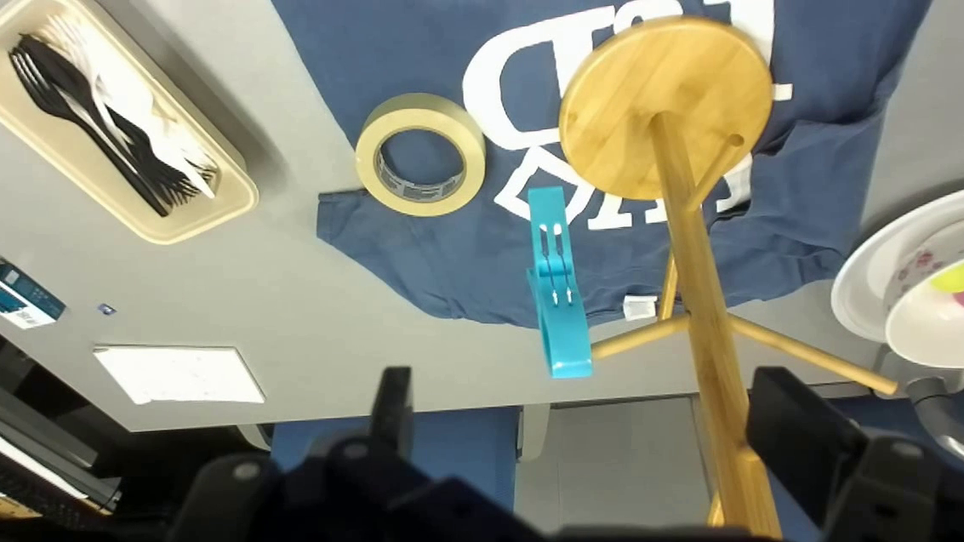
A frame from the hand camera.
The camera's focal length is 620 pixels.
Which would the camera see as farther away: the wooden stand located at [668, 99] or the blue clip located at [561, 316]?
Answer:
The wooden stand
